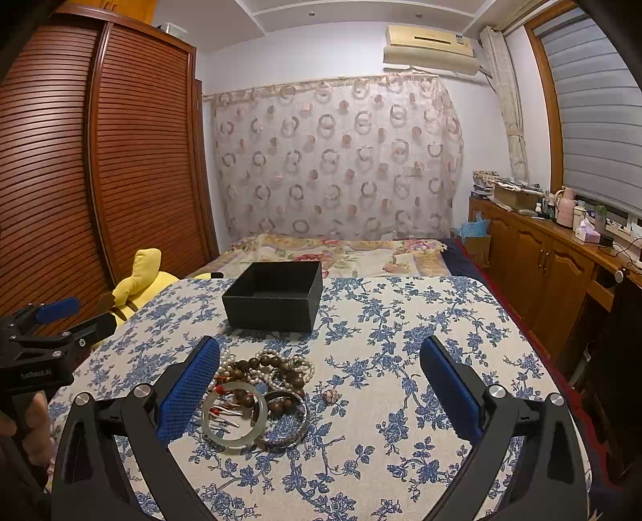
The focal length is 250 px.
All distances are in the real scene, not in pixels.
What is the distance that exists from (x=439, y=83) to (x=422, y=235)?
1482mm

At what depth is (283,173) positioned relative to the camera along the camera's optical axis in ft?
6.940

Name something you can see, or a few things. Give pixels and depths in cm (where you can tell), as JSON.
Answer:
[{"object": "small pink bead", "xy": [331, 396], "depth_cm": 22.7}, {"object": "bed", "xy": [341, 253], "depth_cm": 140.6}, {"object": "pale green bangle", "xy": [234, 419]}, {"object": "blue patterned bangle", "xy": [287, 421]}, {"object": "slatted wardrobe", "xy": [100, 160]}]

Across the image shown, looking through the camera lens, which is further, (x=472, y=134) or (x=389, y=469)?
(x=472, y=134)

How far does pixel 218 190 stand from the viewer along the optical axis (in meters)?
2.244

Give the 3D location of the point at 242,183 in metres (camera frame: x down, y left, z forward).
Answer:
(-0.835, 0.735, 2.191)

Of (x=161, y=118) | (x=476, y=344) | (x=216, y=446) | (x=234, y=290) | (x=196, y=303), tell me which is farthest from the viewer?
(x=161, y=118)

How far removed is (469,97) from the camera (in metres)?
1.534

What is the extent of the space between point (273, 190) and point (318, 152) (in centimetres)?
54.4

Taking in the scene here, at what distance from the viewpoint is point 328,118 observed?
1.868 metres

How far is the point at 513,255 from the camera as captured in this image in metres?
1.282

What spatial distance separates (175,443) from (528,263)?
5.630 ft

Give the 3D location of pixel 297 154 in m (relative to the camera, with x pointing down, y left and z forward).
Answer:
(-1.030, 0.194, 2.031)

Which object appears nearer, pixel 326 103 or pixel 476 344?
pixel 476 344

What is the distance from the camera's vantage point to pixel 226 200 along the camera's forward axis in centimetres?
228.4

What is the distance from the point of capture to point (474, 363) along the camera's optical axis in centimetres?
24.3

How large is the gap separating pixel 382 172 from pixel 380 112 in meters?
0.552

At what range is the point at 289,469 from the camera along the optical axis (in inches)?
6.28
